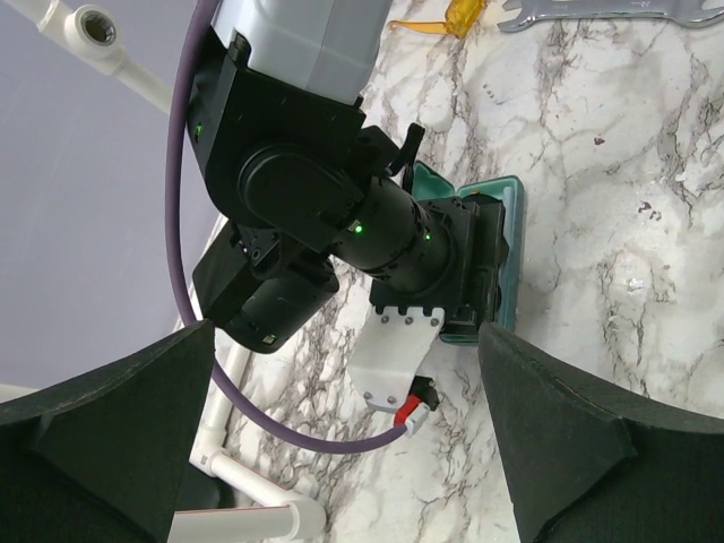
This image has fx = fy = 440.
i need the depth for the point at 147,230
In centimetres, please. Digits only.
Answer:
68.5
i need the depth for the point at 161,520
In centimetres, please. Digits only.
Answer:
11.0
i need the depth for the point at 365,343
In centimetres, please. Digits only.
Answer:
31.3
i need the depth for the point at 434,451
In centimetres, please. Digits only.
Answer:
39.6
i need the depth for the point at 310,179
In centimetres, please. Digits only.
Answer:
18.4
